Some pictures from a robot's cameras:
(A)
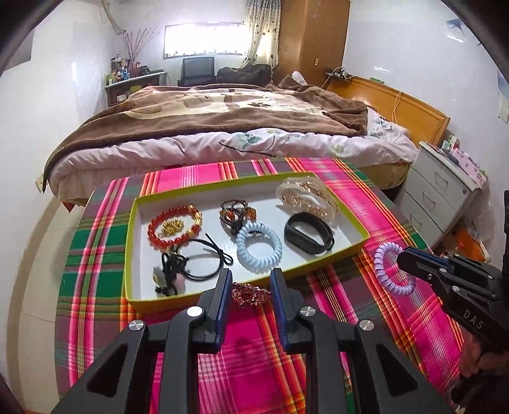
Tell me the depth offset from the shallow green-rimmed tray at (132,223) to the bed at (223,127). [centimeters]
43 cm
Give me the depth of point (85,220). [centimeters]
23 cm
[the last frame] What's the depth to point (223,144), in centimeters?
58 cm
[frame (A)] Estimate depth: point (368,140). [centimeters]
80 cm
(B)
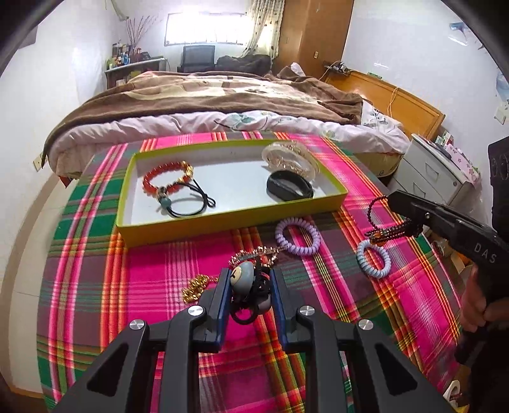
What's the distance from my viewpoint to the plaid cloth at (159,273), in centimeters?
17 cm
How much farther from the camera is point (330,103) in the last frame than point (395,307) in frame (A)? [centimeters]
89 cm
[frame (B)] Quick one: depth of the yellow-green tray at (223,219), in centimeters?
19 cm
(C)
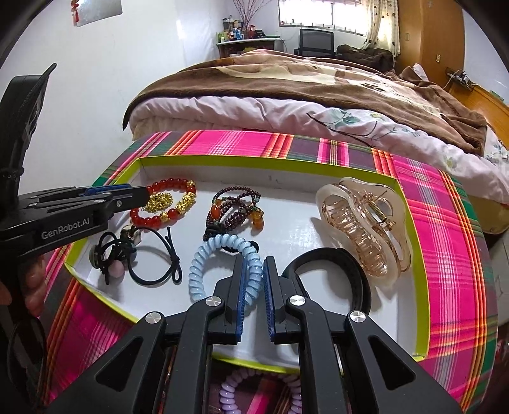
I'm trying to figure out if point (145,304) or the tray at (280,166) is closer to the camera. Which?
point (145,304)
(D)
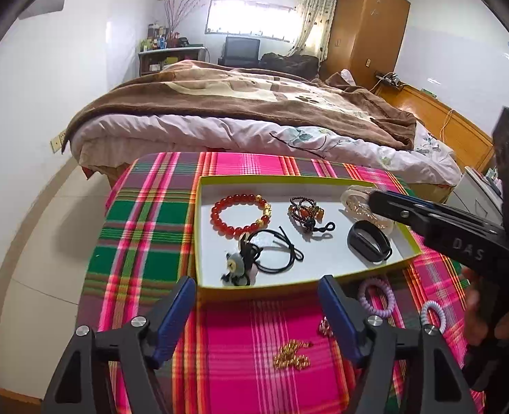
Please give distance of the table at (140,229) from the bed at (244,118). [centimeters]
54 cm
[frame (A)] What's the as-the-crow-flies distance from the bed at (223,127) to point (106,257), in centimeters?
59 cm
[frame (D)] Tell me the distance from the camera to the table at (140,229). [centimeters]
22 cm
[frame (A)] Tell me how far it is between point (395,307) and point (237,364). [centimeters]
20 cm
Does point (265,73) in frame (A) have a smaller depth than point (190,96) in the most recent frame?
no
